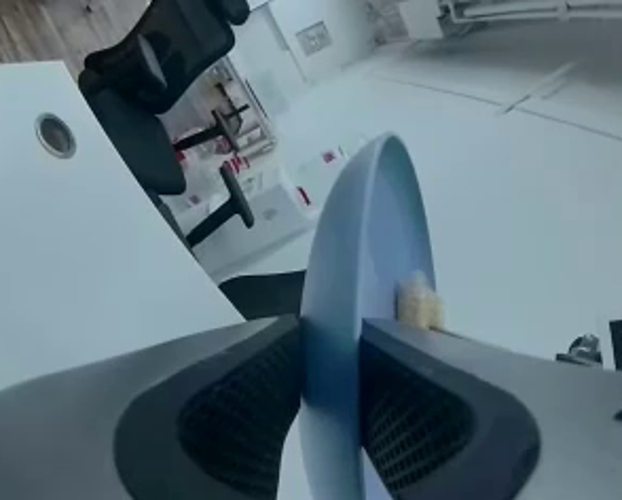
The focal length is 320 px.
**Question:** What is the distance between the camera and the spot at (383, 39) in meters?
**Answer:** 4.68 metres

**Question:** In this photo, does the spot at (364, 28) lie less than 7 metres from the point the shot was taken from? Return a boolean.
**Answer:** True

**Question:** Let me check the distance from the spot at (223, 79) to the spot at (449, 323). (in meters)
**Answer:** 5.23 metres

**Question:** Tell me the distance from the viewpoint to the spot at (223, 79). (in meters)
**Answer:** 4.72 metres

**Question:** So how far away from us is the spot at (140, 85) in this picture in meters?
**Answer:** 1.20 metres

**Question:** please estimate depth for the spot at (449, 323)
(in meters)
**Answer:** 0.88 metres

